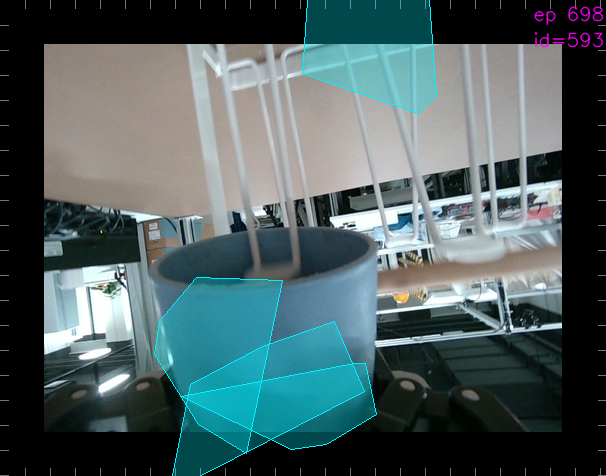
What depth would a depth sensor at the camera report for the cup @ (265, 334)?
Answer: about 83 millimetres
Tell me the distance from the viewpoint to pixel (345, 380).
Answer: about 97 millimetres
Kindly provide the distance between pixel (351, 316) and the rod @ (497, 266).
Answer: about 99 millimetres
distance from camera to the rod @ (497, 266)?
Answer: about 151 millimetres
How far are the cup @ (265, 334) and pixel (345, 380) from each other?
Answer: about 33 millimetres
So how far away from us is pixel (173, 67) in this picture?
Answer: about 230 millimetres
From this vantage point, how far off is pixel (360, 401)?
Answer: about 105 millimetres
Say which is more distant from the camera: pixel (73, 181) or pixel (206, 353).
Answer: pixel (73, 181)
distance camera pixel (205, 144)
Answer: about 180 millimetres
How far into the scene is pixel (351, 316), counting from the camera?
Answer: about 93 millimetres
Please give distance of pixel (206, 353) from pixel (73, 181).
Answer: about 489 millimetres
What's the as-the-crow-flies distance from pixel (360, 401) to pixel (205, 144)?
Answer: about 154 millimetres
